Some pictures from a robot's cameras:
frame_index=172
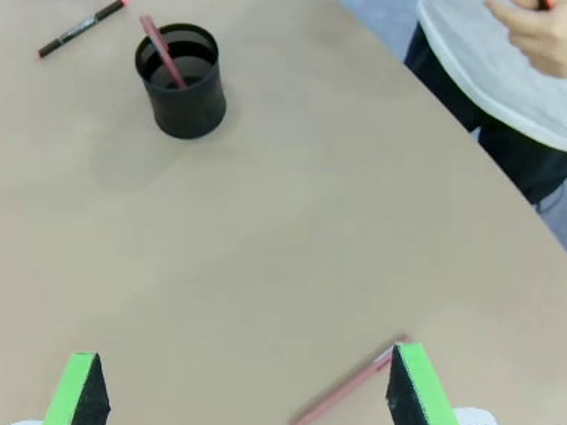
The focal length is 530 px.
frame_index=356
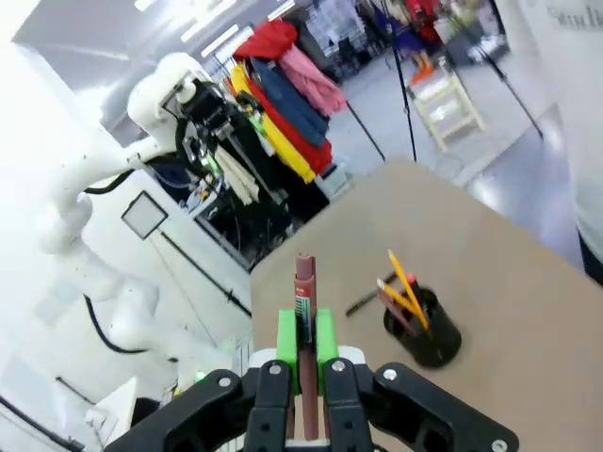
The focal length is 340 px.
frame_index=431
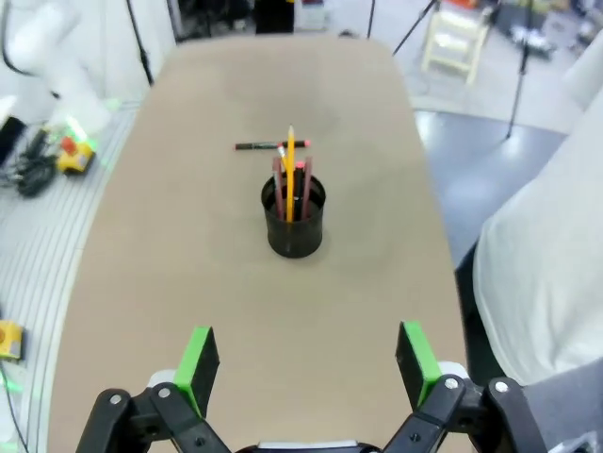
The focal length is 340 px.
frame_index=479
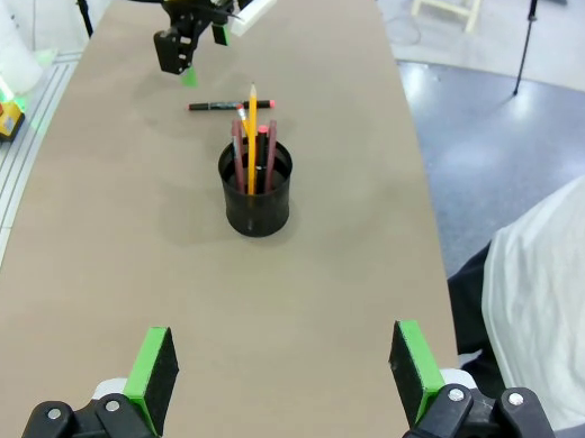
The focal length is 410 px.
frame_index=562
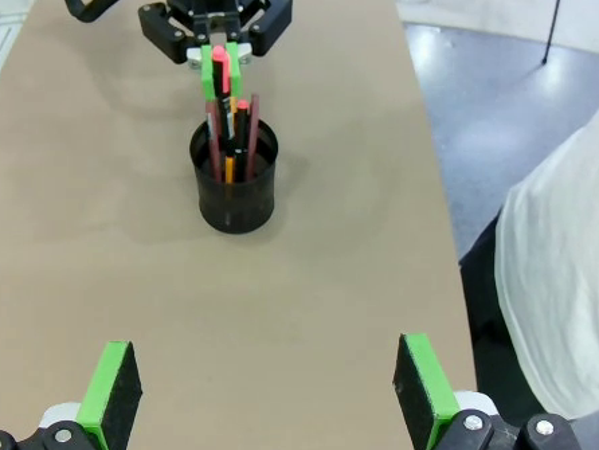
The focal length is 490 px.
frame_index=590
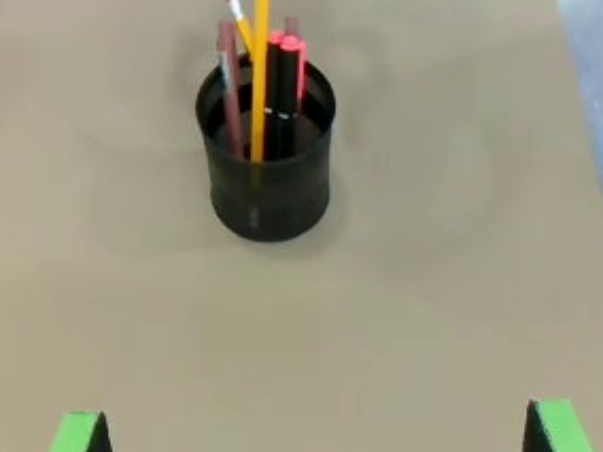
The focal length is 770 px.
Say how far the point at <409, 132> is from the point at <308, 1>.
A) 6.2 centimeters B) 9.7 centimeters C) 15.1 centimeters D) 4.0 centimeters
C)
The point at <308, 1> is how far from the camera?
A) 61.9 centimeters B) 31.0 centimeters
A)
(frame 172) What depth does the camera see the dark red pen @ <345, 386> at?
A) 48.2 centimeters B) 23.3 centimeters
A)
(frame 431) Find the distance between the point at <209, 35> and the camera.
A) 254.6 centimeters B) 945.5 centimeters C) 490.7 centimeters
A)
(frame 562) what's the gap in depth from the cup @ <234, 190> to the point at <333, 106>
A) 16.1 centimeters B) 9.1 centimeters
A)
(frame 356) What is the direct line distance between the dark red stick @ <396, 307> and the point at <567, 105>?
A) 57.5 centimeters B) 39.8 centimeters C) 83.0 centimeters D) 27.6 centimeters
B)
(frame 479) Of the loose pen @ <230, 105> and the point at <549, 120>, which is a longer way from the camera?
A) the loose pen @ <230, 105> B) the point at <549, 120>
B)
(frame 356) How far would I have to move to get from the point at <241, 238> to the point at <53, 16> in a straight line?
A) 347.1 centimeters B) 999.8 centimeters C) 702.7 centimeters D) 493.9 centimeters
A)
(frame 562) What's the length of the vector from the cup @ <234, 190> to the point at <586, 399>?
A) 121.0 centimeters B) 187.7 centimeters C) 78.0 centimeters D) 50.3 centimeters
D)
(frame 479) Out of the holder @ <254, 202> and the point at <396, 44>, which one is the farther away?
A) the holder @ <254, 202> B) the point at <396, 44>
B)
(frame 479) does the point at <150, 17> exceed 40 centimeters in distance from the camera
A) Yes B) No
A)
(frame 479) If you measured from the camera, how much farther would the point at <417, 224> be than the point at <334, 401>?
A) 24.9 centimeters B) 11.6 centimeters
B)
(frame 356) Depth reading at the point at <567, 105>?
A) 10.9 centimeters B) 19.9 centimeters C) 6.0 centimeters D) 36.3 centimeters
D)
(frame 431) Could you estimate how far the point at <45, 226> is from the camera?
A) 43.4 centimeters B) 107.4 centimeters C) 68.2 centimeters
C)
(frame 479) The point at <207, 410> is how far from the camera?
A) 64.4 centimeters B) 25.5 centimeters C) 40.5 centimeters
C)
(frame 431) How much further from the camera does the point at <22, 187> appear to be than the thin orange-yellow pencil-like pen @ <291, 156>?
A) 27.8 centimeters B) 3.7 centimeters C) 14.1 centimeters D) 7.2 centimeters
A)
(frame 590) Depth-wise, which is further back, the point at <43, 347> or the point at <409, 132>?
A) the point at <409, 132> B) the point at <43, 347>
A)
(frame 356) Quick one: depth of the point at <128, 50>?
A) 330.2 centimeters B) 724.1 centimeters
A)
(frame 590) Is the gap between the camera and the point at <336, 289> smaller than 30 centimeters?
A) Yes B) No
B)
